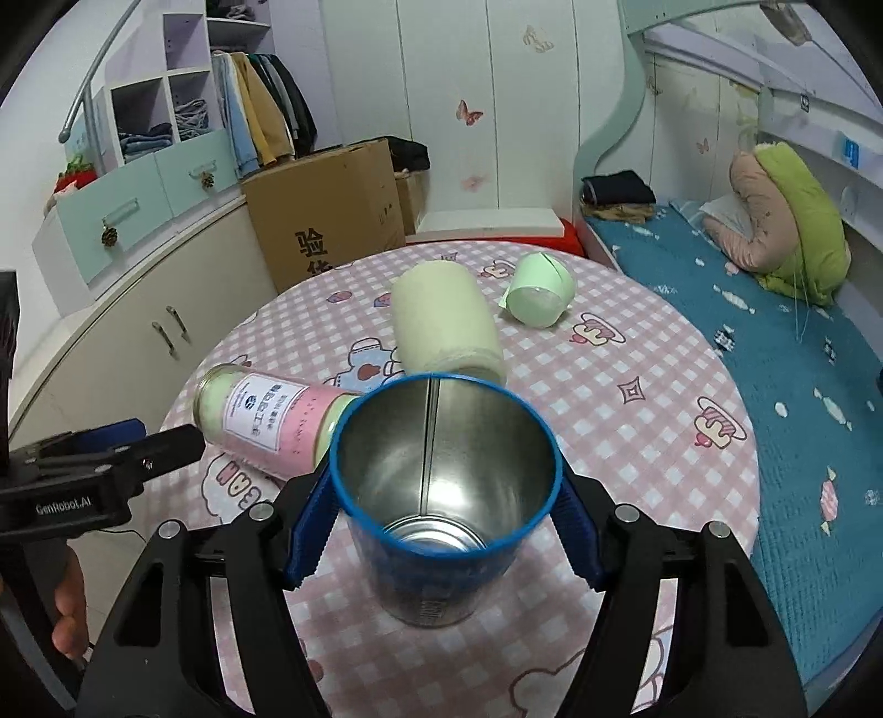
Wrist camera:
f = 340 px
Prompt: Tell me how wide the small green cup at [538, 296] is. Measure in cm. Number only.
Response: 5.7

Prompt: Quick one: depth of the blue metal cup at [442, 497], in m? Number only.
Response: 0.145

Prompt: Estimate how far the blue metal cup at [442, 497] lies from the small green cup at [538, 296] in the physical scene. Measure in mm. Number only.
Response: 199

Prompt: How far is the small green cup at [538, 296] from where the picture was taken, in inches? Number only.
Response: 11.2

